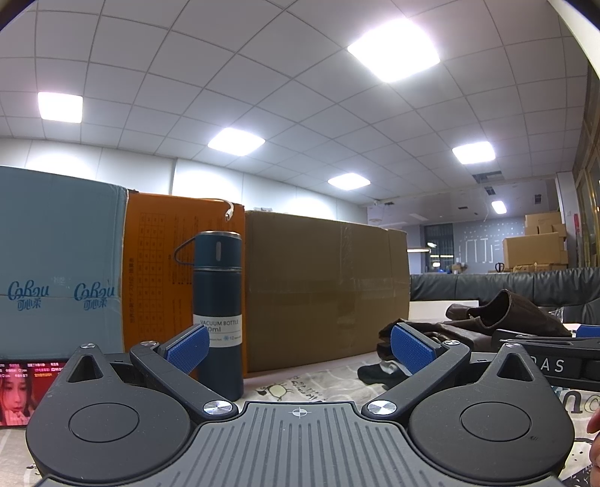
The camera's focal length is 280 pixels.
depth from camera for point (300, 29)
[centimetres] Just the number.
148.7
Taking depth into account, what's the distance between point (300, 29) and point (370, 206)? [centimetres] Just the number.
463.4
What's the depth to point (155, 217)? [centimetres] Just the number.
34.6
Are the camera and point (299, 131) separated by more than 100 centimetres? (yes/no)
Yes
